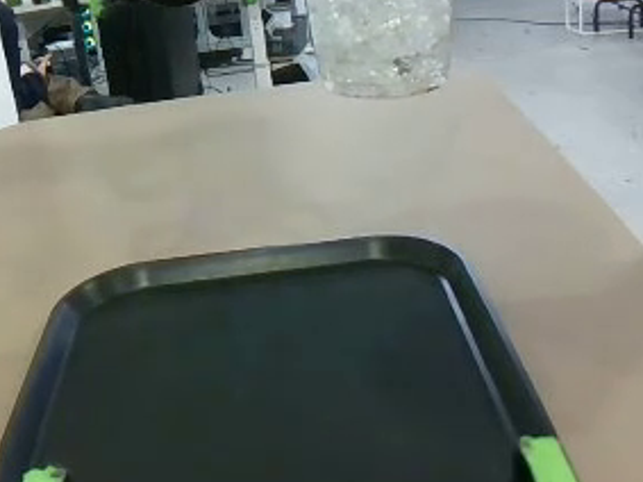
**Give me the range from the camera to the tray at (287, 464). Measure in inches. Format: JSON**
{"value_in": 14}

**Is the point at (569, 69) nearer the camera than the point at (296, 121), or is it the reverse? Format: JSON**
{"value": "point at (296, 121)"}

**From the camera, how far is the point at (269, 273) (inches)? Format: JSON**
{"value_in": 21}

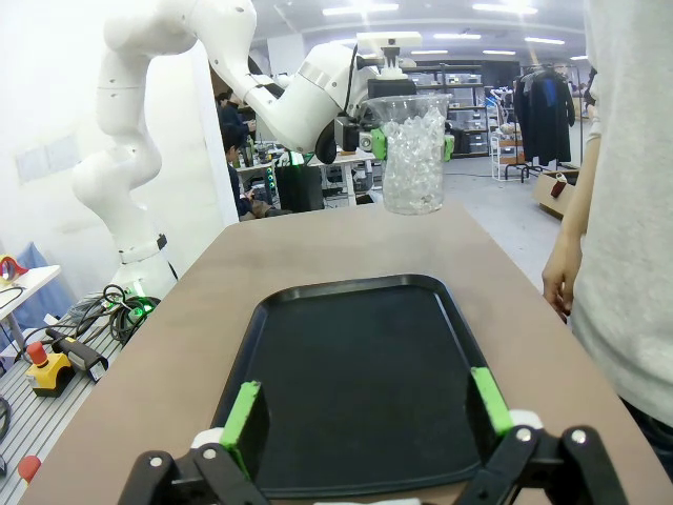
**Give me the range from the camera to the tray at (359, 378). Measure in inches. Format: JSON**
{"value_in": 14}

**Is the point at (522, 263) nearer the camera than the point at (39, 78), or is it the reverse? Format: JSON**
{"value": "point at (39, 78)"}

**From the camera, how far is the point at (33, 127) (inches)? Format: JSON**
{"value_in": 70}

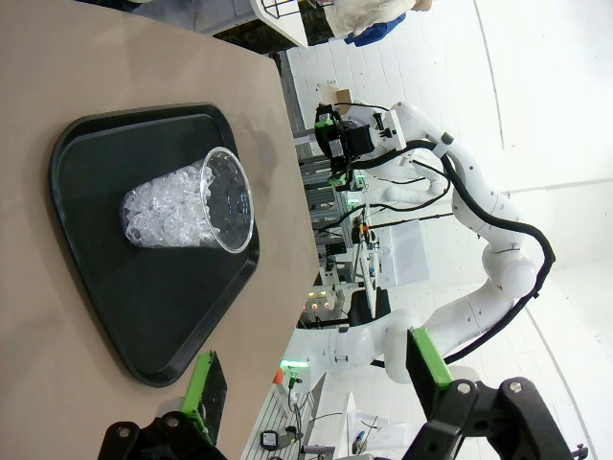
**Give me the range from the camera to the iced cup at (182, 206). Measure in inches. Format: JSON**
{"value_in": 10}

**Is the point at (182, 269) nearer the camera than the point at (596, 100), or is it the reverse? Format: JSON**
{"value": "point at (182, 269)"}

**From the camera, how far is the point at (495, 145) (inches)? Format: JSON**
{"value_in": 141}

